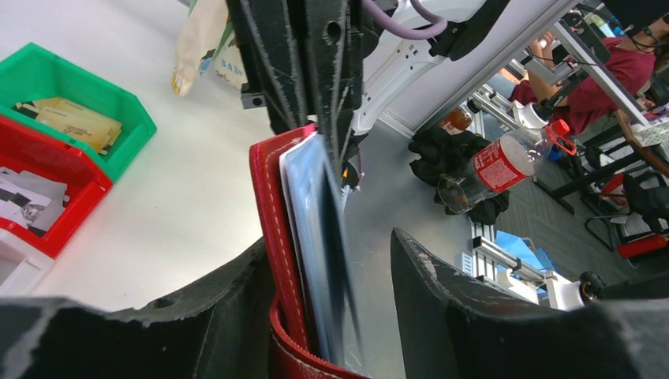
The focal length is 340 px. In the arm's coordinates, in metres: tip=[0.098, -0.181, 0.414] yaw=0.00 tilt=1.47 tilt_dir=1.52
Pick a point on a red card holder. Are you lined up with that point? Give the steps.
Red card holder: pixel (266, 151)
Spot straight below the gripper: (187, 352)
Offset right in the picture ≈ -0.047 m, ignoring height (the point only appears right of the landing spot because of the viewpoint)
Offset up in the picture ≈ -0.007 m, ignoring height (the point only appears above the landing spot because of the viewpoint)
Picture right, in the arm's axes = (cos(yaw), sin(yaw)) = (cos(0.00), sin(0.00)) = (1.000, 0.000)
Picture up, in the arm's axes = (-sin(yaw), cos(yaw)) = (0.000, 1.000)
Move = offset right × picture right + offset up × picture up = -0.047 × (1.000, 0.000) + (-0.007) × (0.000, 1.000) = (-0.047, -0.007) m
Goal = tip + move = (0.098, -0.181) + (-0.047, -0.007) = (0.051, -0.188) m
Distance to move = √((-0.047)² + (-0.007)²) = 0.048 m
Lined up (within 0.02 m)? 0.048 ≥ 0.02, so no
